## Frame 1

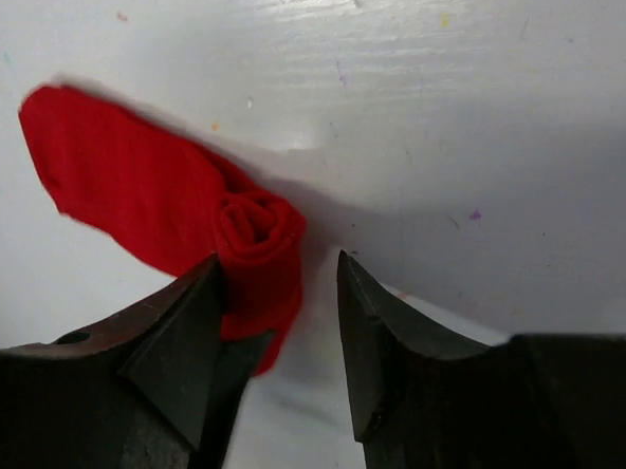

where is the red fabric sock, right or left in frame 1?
left
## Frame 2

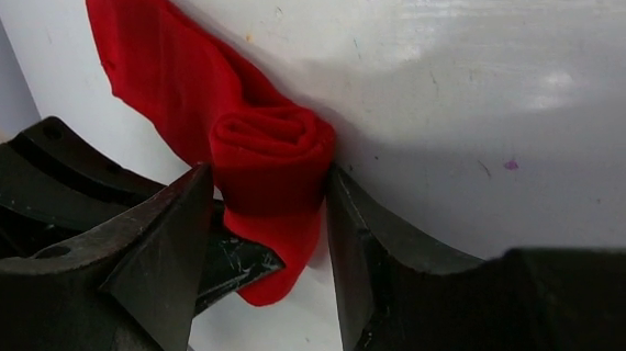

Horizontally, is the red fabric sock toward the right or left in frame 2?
left
